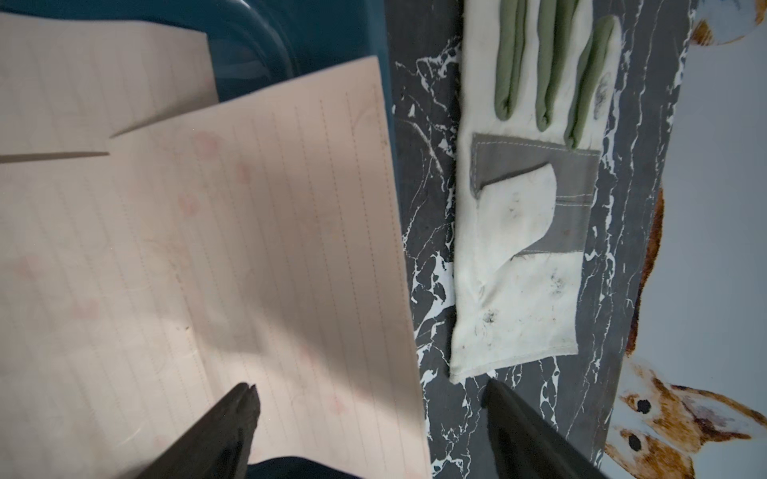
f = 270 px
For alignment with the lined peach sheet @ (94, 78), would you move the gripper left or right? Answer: Left.
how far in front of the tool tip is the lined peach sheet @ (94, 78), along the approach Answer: 0.045 meters.
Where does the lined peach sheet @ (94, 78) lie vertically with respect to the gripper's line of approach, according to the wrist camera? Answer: Up: 0.094 meters.
